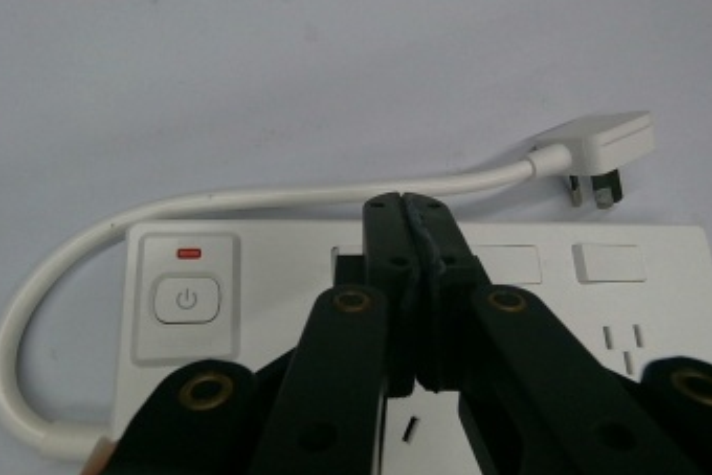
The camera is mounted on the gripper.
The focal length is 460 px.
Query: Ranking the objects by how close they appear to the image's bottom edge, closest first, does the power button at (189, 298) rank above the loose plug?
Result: yes
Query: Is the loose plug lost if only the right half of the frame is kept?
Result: no
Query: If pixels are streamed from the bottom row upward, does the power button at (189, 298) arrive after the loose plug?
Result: no
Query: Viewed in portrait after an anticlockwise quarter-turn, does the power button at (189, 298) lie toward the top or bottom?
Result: bottom
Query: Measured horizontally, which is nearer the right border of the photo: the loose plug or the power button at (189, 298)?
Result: the loose plug
